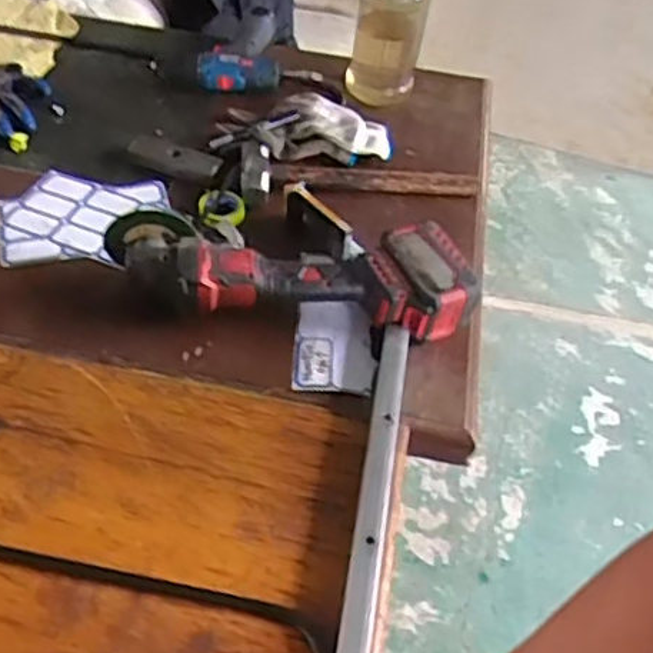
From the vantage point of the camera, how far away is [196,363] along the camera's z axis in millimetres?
877

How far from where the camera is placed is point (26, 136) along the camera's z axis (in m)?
1.107

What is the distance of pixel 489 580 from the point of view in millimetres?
1568

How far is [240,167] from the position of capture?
1.063 m

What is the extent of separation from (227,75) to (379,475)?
27.90 inches

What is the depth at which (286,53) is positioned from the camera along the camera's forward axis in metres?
1.304

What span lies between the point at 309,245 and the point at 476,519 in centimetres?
85.7

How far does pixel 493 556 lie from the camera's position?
1.604 metres

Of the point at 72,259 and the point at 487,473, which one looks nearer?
the point at 72,259

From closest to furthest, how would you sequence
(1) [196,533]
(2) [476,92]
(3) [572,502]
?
1. (1) [196,533]
2. (2) [476,92]
3. (3) [572,502]

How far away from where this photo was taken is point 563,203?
2349 millimetres

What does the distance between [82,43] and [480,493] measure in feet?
3.721

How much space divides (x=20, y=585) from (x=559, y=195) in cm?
203.4

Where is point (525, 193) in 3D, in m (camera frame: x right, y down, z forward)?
(0.574, -0.385, 2.380)

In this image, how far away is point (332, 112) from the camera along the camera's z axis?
1142 mm

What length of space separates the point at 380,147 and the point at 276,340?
372mm

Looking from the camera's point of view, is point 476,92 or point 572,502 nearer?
point 476,92

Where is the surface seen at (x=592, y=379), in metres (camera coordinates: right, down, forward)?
(0.601, 0.118, 1.897)

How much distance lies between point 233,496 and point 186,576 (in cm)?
8.6

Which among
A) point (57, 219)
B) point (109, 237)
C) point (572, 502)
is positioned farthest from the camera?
point (572, 502)

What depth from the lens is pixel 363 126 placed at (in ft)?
3.649

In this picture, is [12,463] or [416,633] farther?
[416,633]

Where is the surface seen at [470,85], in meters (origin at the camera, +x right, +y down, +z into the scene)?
(0.245, -0.411, 1.383)
